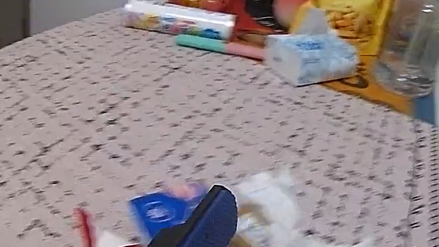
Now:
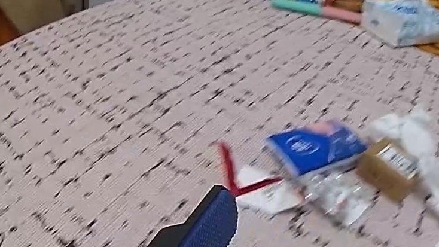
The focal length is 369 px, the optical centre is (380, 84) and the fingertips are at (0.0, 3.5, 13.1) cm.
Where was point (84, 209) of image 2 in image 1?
out of view
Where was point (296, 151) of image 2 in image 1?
[152, 218]
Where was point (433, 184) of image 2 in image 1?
out of view
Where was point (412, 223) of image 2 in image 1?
out of view
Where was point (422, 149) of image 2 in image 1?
[284, 218]
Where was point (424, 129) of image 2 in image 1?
[288, 195]
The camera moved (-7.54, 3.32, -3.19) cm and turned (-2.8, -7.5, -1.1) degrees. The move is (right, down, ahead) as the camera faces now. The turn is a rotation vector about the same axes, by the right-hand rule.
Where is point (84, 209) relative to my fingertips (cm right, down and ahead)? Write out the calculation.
Same point in image 1: out of view, so can't triangulate
Estimated depth: about 17.8 cm
Right of the camera: about -20.1 cm
Down from the camera: about 8.4 cm
From the fingertips = (right, down, depth) - fingertips = (-20.1, 8.4, 17.8) - (0.0, 3.5, 13.1) = (-20.1, 4.9, 4.7) cm
Between the fingers? no
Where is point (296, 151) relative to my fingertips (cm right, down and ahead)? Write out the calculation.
Same point in image 1: (152, 218)
Lens distortion: too large to triangulate
Estimated depth: about 28.1 cm
Right of the camera: about -6.6 cm
Down from the camera: about 5.2 cm
From the fingertips = (right, down, depth) - fingertips = (-6.6, 5.2, 28.1) - (0.0, 3.5, 13.1) = (-6.6, 1.7, 15.0) cm
Between the fingers? no
